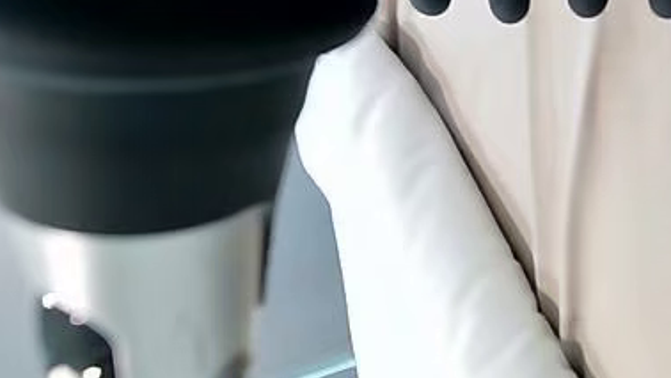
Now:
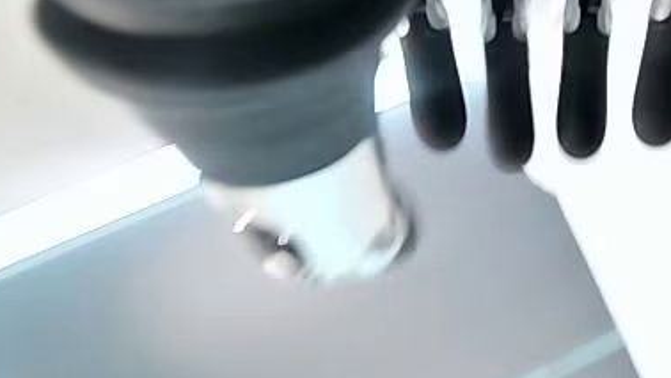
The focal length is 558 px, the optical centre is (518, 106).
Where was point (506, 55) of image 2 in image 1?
moved
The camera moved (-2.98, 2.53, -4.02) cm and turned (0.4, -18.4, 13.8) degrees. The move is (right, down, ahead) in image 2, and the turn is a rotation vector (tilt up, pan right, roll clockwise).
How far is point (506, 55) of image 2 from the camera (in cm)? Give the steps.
Match in image 1: it moved, so can't triangulate
Depth ≈ 13.9 cm
